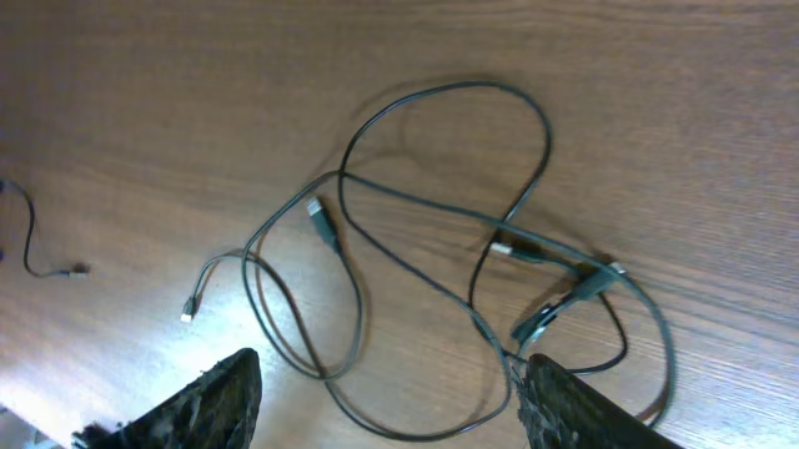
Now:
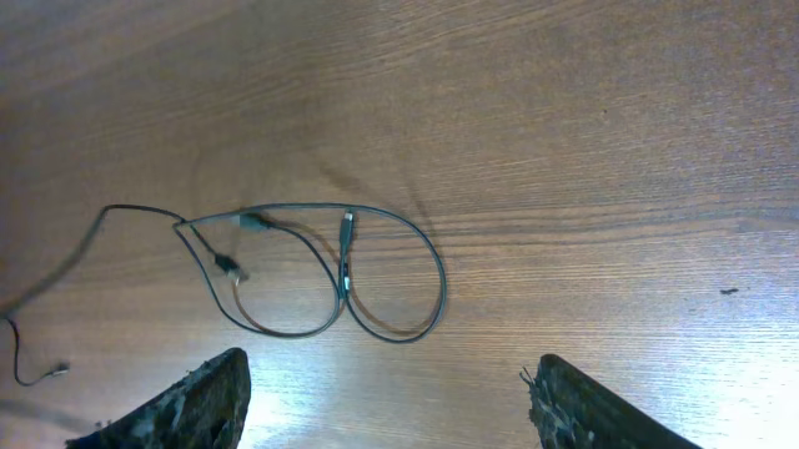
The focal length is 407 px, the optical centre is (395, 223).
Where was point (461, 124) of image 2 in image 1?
[796, 147]
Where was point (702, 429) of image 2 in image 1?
out of view
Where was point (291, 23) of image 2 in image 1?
out of view
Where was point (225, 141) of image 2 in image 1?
[376, 57]
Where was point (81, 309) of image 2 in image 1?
[117, 211]
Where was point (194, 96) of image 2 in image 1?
out of view
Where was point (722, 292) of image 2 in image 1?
out of view
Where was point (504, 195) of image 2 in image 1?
out of view
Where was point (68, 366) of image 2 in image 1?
[87, 270]
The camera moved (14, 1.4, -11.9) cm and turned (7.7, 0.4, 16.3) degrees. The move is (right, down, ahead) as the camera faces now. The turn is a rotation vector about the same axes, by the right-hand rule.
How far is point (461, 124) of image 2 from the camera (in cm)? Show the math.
Match in image 1: (796, 147)
Lens distortion: small
Without the rotation = (796, 147) rotated by (-7.7, -0.4, -16.3) degrees = (749, 98)
Shift in x = 749 - 461 = 288 px
Pixels from centre = 749 - 395 = 354 px
Depth = (focal length * move right - pixels from centre * move ahead) / shift = (407 * 14 - 354 * (-11.9)) / 288 = (5698 - (-4212.6)) / 288 = 9910.6 / 288 = 34.4 cm
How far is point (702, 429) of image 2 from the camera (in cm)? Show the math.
Match in image 1: out of view, so can't triangulate
Depth ≈ 29.2 cm
